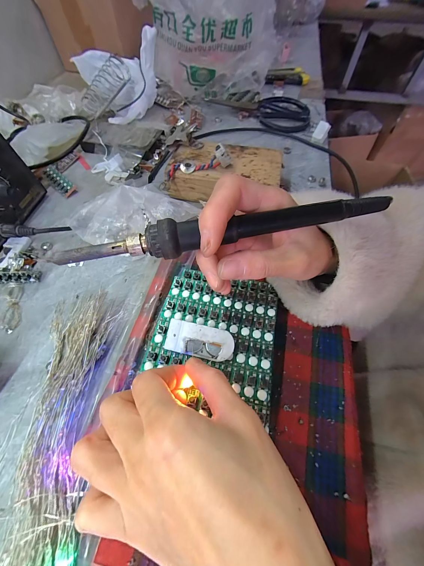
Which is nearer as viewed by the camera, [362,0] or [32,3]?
[32,3]

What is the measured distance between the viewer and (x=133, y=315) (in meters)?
0.235

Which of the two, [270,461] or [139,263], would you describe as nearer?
[270,461]

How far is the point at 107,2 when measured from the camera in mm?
437

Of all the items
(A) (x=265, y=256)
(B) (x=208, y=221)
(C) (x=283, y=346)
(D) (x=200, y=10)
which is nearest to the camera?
(B) (x=208, y=221)

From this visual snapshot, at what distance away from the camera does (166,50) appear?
404 millimetres

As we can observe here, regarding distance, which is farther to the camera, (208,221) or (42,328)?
(42,328)

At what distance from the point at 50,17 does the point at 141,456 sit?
80.6 cm

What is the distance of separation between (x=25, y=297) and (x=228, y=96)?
506mm

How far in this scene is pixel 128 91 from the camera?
0.420 m

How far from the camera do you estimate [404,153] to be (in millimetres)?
1492

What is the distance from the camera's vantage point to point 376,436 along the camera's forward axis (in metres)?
0.283

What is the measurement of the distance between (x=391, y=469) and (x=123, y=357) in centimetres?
30.8

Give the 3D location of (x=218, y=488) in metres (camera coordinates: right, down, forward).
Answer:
(0.003, 0.079, 0.091)

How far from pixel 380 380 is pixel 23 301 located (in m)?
0.445

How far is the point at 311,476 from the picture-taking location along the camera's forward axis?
0.548 feet

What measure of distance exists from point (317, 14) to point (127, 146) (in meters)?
1.185

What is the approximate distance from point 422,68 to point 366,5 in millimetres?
425

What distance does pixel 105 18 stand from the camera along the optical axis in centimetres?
46.4

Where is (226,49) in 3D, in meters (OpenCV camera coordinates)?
(0.023, -0.378, 0.383)

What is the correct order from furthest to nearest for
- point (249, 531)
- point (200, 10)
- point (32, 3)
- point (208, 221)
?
point (32, 3), point (200, 10), point (208, 221), point (249, 531)

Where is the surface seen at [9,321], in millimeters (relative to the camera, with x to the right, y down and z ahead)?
(-196, 37, 229)

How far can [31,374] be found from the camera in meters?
0.205
